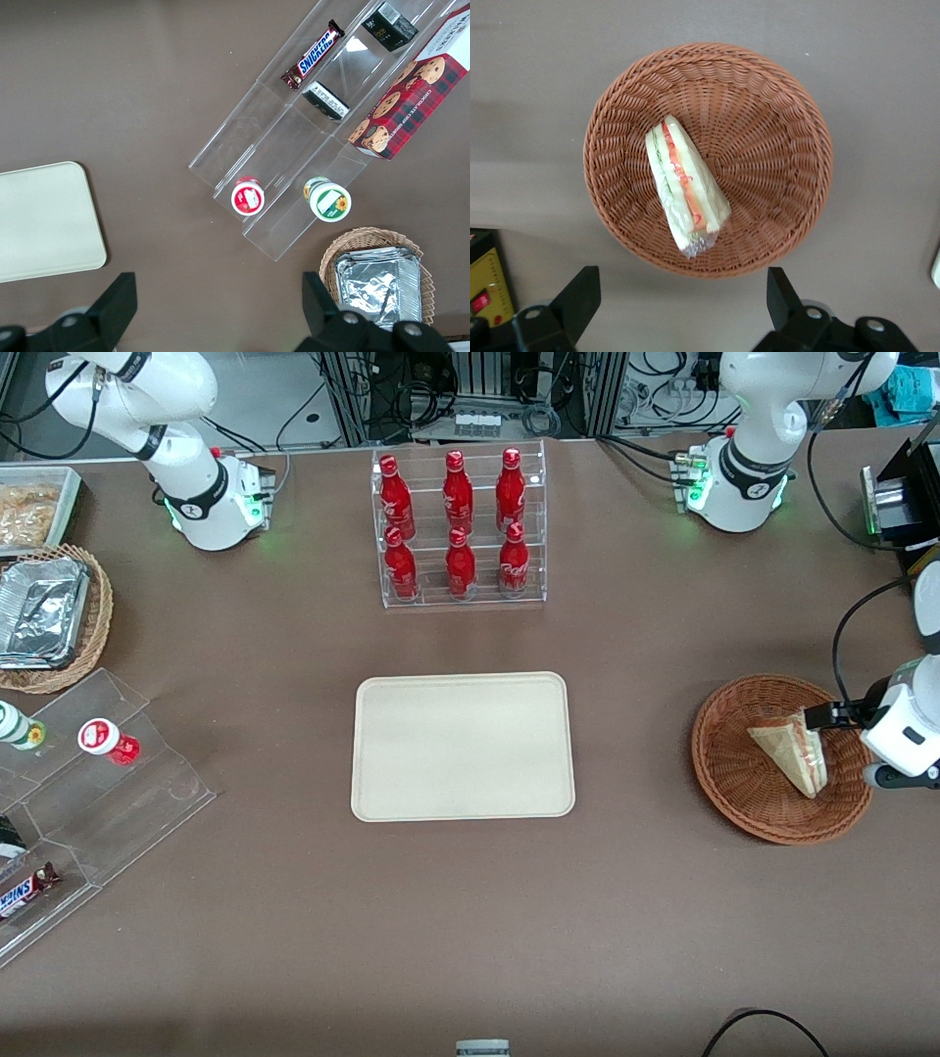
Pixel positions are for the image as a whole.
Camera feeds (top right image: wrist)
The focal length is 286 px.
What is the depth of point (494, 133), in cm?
38.7
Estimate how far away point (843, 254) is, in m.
0.426
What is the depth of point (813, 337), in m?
0.090
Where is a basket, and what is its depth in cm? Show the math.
Location: (778, 132)
Endpoints: (593, 111), (821, 208)
Size in the image = √((821 − 593)² + (208 − 111)²) = 248 px
True size ≈ 28.5 cm
Distance = focal length × true size / size in the image = 286 × 28.5 / 248 = 32.9 cm
